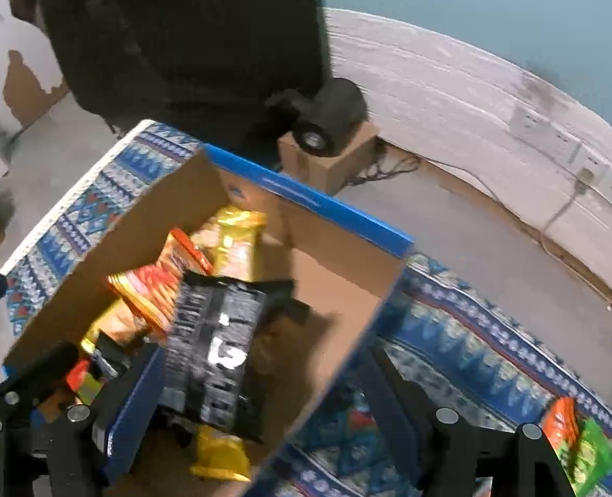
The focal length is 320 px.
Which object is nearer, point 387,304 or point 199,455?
point 199,455

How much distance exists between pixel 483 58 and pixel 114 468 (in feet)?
2.568

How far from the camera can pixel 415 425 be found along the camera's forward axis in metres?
0.071

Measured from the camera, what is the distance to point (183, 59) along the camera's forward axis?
0.481 meters

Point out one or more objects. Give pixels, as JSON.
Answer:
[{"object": "green-orange pack", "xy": [578, 448]}]

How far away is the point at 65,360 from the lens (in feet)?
0.368

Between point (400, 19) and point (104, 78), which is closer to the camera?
point (104, 78)

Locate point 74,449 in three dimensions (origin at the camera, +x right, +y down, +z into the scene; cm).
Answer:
(-5.1, 4.6, 4.9)

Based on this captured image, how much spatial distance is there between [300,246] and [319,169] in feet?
1.586

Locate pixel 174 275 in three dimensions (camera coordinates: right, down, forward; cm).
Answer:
(-10.1, 2.0, 23.4)

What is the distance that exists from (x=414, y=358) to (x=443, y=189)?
0.699 m

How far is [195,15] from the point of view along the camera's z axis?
0.435 metres

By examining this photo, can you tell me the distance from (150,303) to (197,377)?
0.257ft

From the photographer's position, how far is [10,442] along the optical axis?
0.045m

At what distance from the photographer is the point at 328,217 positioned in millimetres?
258

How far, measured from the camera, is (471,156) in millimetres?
735

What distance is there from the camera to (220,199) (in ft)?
1.164

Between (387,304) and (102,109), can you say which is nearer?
(387,304)
